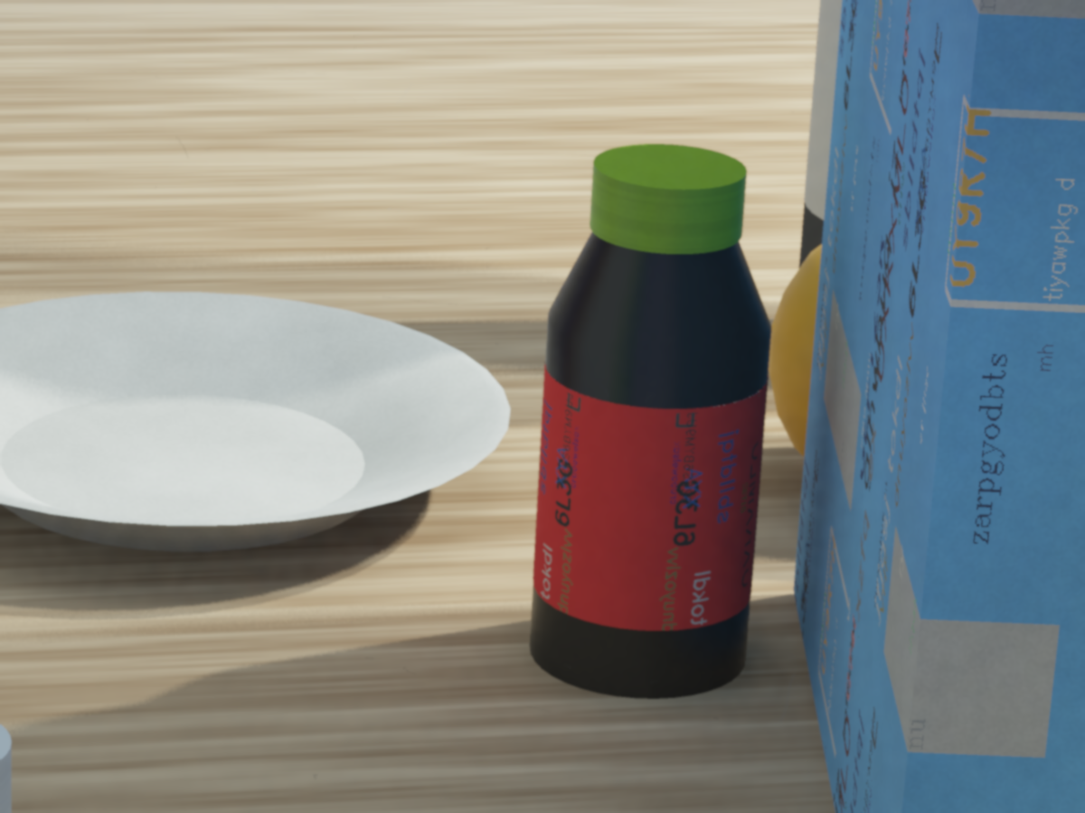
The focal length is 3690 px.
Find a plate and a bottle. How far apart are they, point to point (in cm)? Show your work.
Plate: pixel (226, 417), depth ≈ 85.7 cm
Bottle: pixel (652, 434), depth ≈ 71.5 cm
Difference across the image ≈ 9.5 cm
Depth difference = 85.7 - 71.5 = 14.2 cm
Total distance = √(difference across the image² + depth difference²) = √(9.5² + 14.2²) = 17.1 cm
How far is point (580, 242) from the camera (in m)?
1.005
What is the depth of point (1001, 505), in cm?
57.8
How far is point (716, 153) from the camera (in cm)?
72.9
